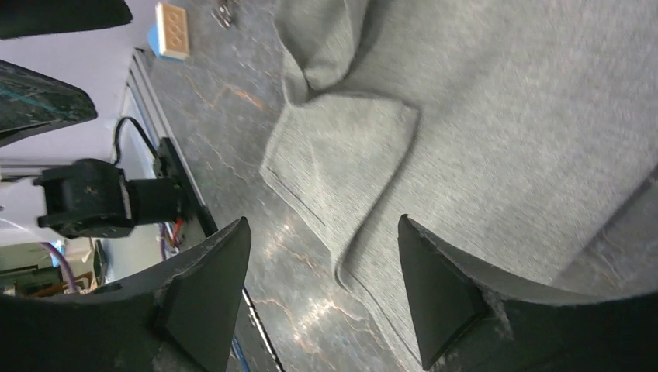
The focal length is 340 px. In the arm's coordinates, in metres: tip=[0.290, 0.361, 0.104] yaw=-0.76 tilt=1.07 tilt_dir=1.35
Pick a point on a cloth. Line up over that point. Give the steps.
Cloth: pixel (517, 77)
Spot straight below the gripper: (423, 209)
Error right in the picture ≈ 0.055 m
Error up in the picture ≈ 0.074 m
Picture right, in the arm's axes = (cos(yaw), sin(yaw)) = (cos(-0.76), sin(-0.76)) = (0.725, -0.689)
Picture up, in the arm's axes = (-sin(yaw), cos(yaw)) = (0.689, 0.725)
Move = error right × picture right + error up × picture up = 0.055 × (0.725, -0.689) + 0.074 × (0.689, 0.725) = (0.091, 0.016) m
Target = tip + move = (0.290, 0.361) + (0.091, 0.016) = (0.381, 0.377) m
Distance to move = √(0.091² + 0.016²) = 0.092 m
Lined up before the move (within 0.02 m)? 0.092 ≥ 0.02, so no
